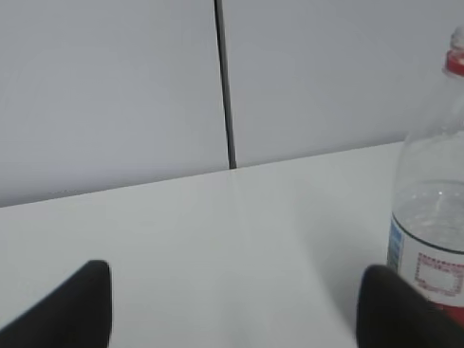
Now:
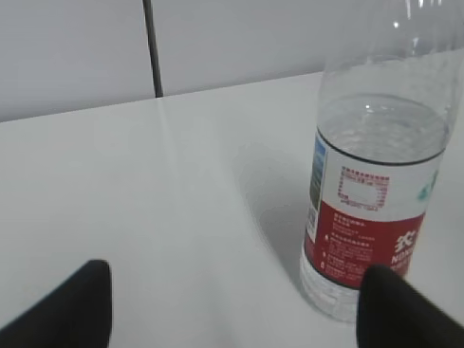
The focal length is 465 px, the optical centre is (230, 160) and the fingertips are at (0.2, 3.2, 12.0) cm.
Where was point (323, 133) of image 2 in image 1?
[398, 220]
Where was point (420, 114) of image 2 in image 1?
out of view
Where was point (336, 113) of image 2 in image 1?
[411, 201]
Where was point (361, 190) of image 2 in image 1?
[438, 275]
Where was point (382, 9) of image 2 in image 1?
[451, 110]
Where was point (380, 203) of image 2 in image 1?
[457, 289]
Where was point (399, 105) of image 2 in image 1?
out of view
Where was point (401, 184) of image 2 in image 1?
out of view
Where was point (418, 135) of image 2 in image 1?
out of view
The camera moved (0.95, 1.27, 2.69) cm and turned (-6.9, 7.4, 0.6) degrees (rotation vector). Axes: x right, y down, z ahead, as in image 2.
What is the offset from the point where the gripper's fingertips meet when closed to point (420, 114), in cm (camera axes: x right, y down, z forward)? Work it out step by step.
Match in image 1: out of view, so can't triangulate
Depth ≈ 20.0 cm
Right of the camera = (x - centre x) * depth / focal length = (420 - 230) * 20.0 / 465 = 8.2 cm
Down from the camera = (y - centre y) * depth / focal length = (114 - 160) * 20.0 / 465 = -2.0 cm
From the fingertips = (right, down, depth) - fingertips = (8.2, -2.0, 20.0) - (0.2, 3.2, 12.0) = (8.0, -5.2, 8.0) cm
Is that point where the fingertips would close? no
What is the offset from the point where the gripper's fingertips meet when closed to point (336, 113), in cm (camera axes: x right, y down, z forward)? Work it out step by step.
Match in image 1: (411, 201)
Lens distortion: small
With the camera's turn undone = (411, 201) rotated by (6.9, -7.4, -0.6) degrees = (344, 143)
Parallax in y = 143 - 113 = 30 px
Pixels from centre = 143 - 160 = -17 px
Depth = (focal length * move down - pixels from centre * move ahead) / parallax = (465 * 1.27 - (-17) * 2.69) / 30 = (590.55 - (-45.73)) / 30 = 636.28 / 30 = 21.2 cm
Right of the camera = (x - centre x) * depth / focal length = (336 - 230) * 21.2 / 465 = 4.8 cm
Down from the camera = (y - centre y) * depth / focal length = (113 - 160) * 21.2 / 465 = -2.1 cm
From the fingertips = (right, down, depth) - fingertips = (4.8, -2.1, 21.2) - (0.2, 3.2, 12.0) = (4.6, -5.3, 9.2) cm
Is that point where the fingertips would close? no
